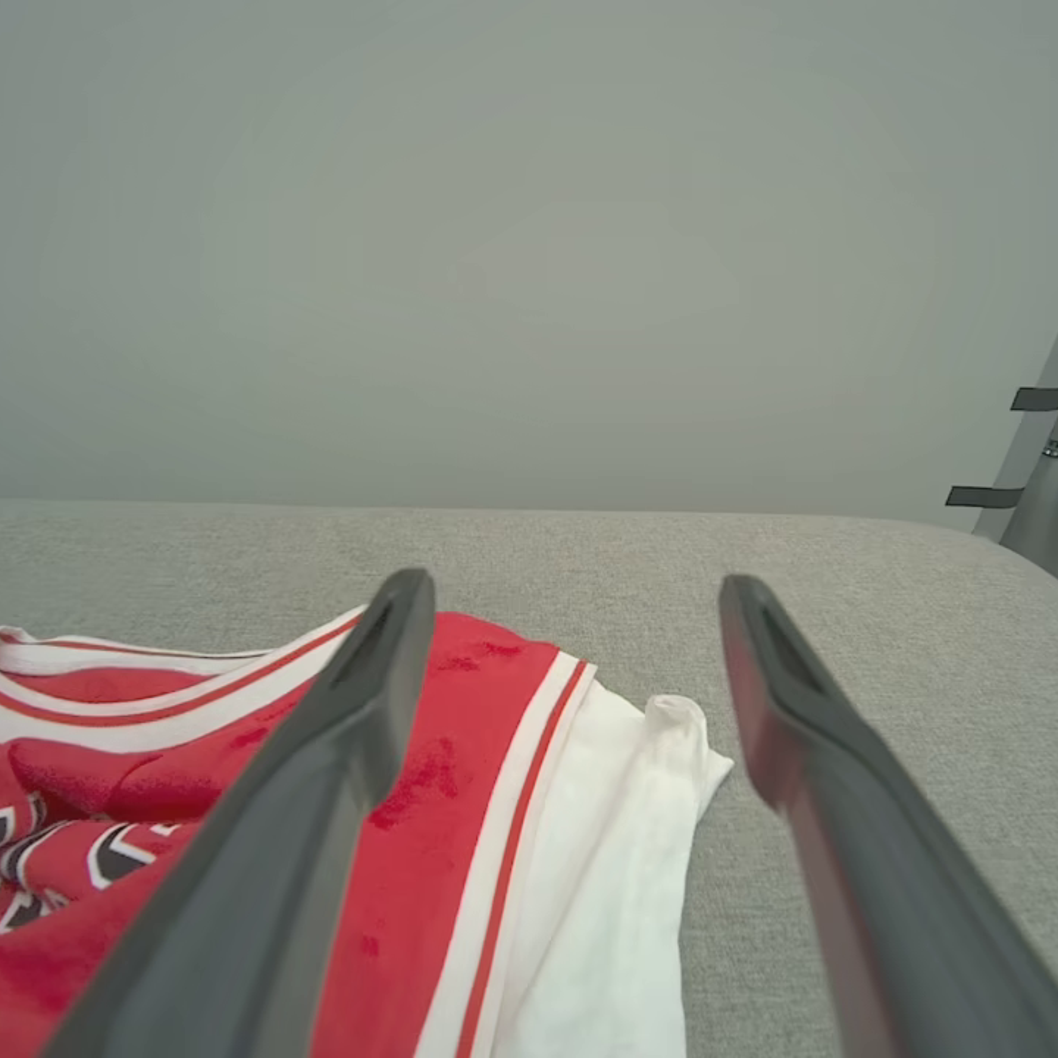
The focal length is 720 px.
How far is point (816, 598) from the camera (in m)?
0.342
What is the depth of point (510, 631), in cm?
29.7
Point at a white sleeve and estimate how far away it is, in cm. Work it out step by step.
Pixel: (592, 967)
Opposite edges: (531, 867), (682, 892)
Size in the image = √((682 − 531)² + (892 − 867)²) = 153 px
Actual size ≈ 4.4 cm
Distance from the camera = focal length × actual size / size in the image = 720 × 4.4 / 153 = 20.7 cm
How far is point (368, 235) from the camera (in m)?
0.482
